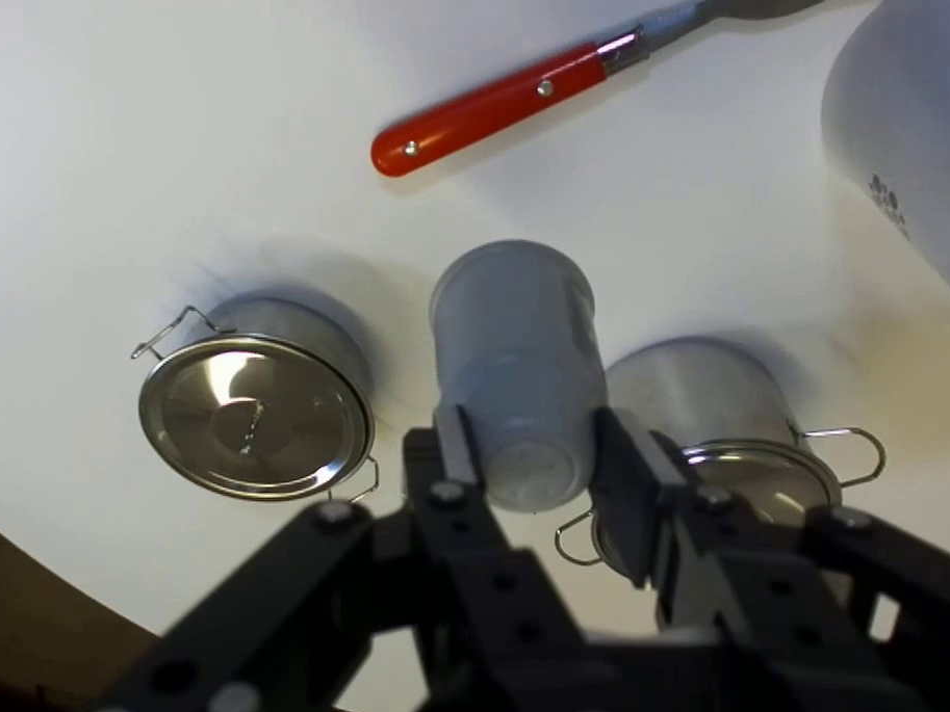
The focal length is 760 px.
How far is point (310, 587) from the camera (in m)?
0.10
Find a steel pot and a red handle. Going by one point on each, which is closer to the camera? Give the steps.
Steel pot: pixel (257, 419), depth ≈ 33.1 cm
Red handle: pixel (493, 107), depth ≈ 26.8 cm
Compare the depths: 26.8 < 33.1
Answer: red handle
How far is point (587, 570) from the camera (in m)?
0.46
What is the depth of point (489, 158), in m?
0.29
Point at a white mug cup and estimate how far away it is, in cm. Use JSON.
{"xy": [942, 81], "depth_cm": 21.2}
